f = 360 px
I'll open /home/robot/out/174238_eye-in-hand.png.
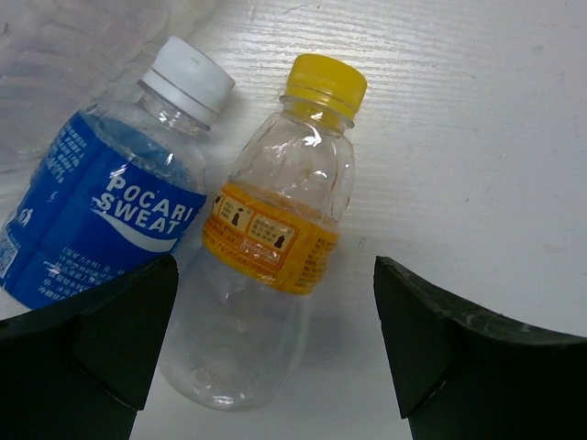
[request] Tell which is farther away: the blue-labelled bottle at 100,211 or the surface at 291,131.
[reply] the surface at 291,131
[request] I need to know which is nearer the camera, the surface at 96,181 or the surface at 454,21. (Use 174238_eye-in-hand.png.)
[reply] the surface at 96,181
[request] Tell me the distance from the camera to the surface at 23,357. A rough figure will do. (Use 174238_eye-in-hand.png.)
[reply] ~0.06 m
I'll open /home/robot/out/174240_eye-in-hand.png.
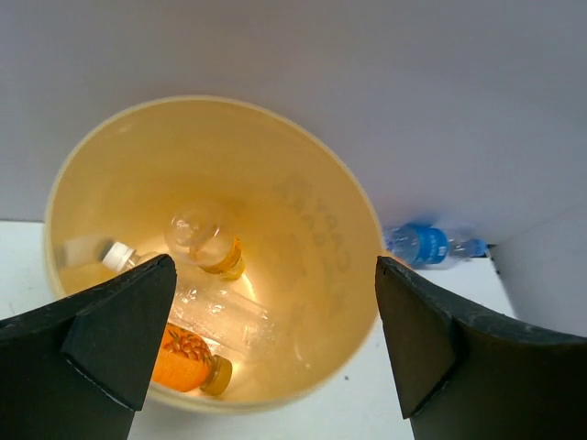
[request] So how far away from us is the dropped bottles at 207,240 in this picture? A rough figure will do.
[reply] ~0.41 m
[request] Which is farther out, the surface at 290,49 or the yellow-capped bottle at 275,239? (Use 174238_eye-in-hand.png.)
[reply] the surface at 290,49
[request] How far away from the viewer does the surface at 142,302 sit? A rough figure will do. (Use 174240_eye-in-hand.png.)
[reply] ~0.12 m
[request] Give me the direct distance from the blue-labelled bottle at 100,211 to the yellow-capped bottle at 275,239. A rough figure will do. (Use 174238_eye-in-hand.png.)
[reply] ~0.06 m
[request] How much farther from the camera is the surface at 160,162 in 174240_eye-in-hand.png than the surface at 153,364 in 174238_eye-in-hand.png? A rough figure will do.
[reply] 0.19 m
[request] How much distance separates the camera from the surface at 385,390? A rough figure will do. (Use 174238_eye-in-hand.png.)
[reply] ~0.21 m
